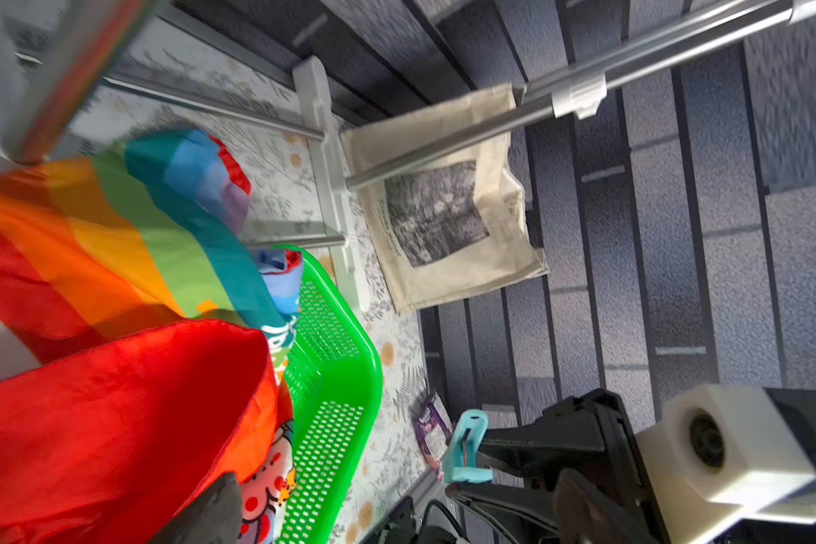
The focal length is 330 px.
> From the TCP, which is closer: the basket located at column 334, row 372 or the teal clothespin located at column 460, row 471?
teal clothespin
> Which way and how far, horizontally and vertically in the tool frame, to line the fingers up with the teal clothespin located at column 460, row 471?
right by 3.3 cm, then down by 6.0 cm
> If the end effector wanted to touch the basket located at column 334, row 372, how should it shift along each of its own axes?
left by 8.9 cm, then down by 23.8 cm, then forward by 33.9 cm
